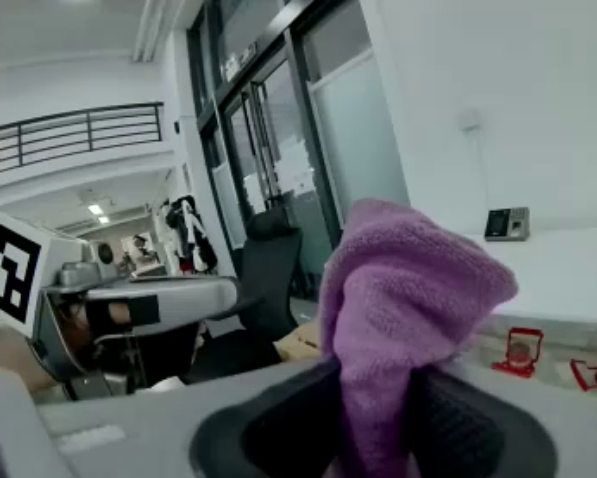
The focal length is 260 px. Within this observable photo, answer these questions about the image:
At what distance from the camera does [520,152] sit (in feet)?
2.415

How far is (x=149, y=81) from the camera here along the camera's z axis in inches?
182.87

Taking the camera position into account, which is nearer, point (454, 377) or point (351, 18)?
point (454, 377)

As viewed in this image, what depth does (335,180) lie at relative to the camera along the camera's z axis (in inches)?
82.94

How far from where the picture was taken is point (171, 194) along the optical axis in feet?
16.491

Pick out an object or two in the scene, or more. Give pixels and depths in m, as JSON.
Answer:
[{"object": "purple cloth", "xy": [394, 361], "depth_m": 0.083}]

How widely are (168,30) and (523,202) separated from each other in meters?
5.991

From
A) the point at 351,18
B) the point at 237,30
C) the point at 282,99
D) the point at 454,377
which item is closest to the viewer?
the point at 454,377

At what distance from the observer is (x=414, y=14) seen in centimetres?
89.8

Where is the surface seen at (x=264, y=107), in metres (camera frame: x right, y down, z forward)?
(-0.401, -1.375, 2.647)

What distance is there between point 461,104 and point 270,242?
47.69 inches

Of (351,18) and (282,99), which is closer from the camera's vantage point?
(351,18)

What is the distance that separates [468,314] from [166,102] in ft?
18.813

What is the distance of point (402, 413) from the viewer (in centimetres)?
8.5

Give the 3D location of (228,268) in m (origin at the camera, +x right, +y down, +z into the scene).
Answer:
(-1.146, 0.475, 4.355)

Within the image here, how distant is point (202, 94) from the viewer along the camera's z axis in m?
3.912

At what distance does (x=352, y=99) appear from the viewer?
173.7cm

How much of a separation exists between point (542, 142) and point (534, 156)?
6.4 centimetres
